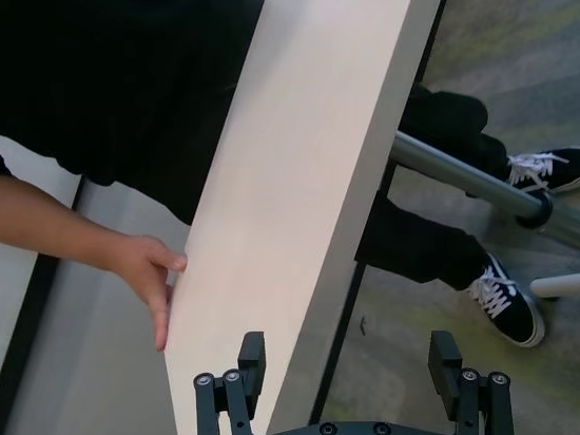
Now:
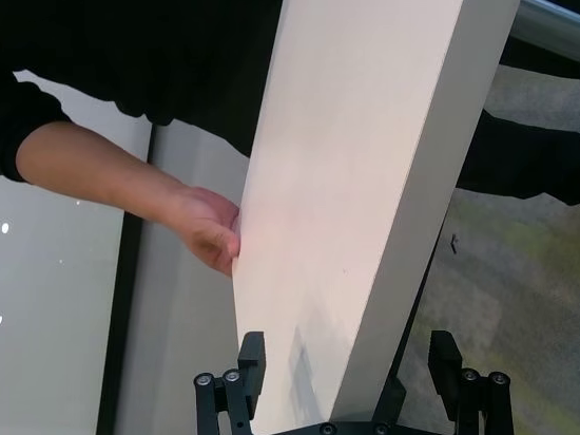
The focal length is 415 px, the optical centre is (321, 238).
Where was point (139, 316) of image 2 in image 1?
[27, 400]
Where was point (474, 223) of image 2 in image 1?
[380, 306]
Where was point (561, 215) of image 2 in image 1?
[451, 301]
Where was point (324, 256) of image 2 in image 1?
[263, 305]
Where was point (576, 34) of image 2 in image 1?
[441, 163]
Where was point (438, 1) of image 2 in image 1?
[342, 153]
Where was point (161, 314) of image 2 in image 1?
[54, 397]
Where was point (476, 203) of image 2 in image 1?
[382, 288]
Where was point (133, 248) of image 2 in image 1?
[32, 322]
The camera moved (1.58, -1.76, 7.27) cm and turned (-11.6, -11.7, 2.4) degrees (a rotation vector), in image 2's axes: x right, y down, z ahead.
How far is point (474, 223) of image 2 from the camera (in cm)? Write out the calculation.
Match in image 1: (380, 306)
Lens distortion: small
With the camera's turn undone = (380, 306) rotated by (11.6, 11.7, -2.4) degrees = (470, 218)
Parallax in y = 218 - 223 = -5 px, too small to triangulate
Depth ≈ 131.9 cm
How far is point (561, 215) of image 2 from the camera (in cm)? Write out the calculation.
Match in image 1: (451, 301)
Lens distortion: small
With the camera's turn undone = (451, 301) rotated by (11.6, 11.7, -2.4) degrees = (551, 210)
Parallax in x = 551 - 561 = -10 px
Pixels from centre = 551 - 321 = 230 px
Depth = (focal length · move right - pixels from centre · move ahead) / parallax = (415 · 1.58 - 230 · 7.27) / (-10) = (655.7 - 1672.1) / (-10) = -1016.4 / (-10) = 101.6 cm
